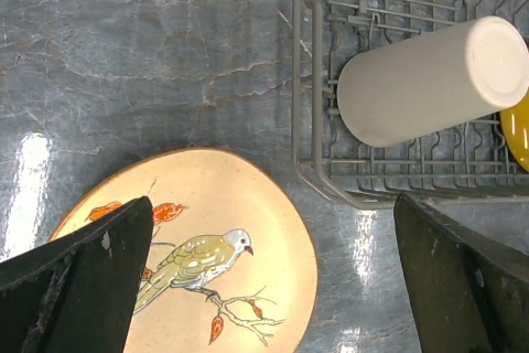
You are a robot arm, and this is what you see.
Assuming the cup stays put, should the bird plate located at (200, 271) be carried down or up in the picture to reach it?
up
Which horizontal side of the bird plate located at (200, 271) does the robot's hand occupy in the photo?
right
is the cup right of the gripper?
Yep
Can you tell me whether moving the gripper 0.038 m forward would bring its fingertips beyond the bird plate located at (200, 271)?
Nope
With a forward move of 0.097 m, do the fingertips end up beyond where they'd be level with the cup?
Nope
